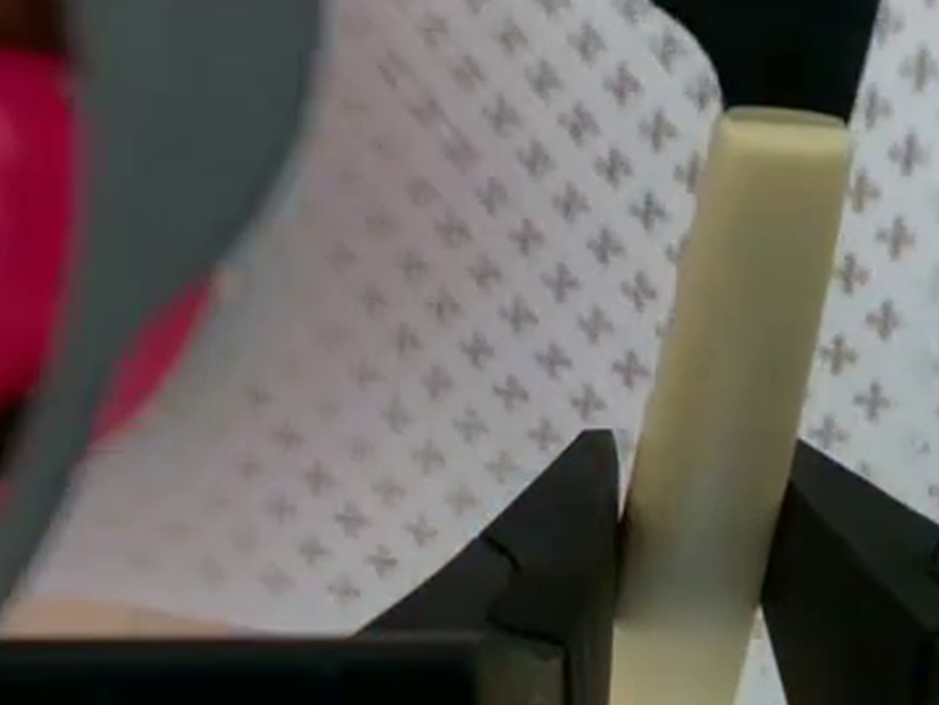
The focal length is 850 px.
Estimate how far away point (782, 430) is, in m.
0.085
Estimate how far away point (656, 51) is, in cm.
16.8
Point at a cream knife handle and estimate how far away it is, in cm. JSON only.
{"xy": [724, 414], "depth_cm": 8.4}
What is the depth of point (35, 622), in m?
0.197
